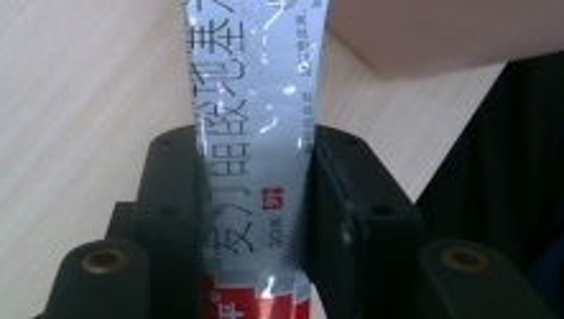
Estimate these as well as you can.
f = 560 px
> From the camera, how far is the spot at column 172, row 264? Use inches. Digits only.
3.0
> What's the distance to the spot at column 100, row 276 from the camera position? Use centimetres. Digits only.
6.6
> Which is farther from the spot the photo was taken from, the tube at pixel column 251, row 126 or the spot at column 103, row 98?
spot at column 103, row 98
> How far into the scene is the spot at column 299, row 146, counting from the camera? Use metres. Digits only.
0.095
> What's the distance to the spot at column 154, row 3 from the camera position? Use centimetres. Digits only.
23.1
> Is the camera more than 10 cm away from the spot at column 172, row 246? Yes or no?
No
